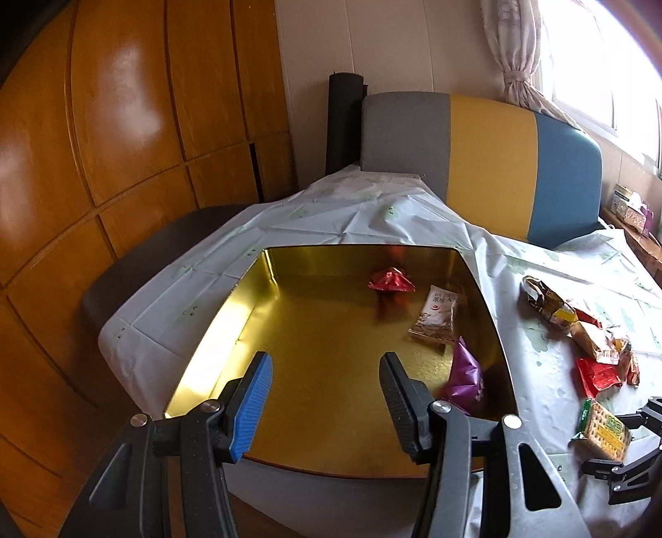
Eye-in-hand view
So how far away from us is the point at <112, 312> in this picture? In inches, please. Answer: Approximately 14.6 in.
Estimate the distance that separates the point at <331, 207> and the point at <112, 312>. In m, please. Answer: Approximately 0.537 m.
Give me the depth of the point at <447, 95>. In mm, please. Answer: Approximately 710 mm.
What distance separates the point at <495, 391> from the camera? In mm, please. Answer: Approximately 169 mm.
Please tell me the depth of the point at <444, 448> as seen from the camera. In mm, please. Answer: Approximately 54 mm.
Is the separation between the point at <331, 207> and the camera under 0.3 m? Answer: No.
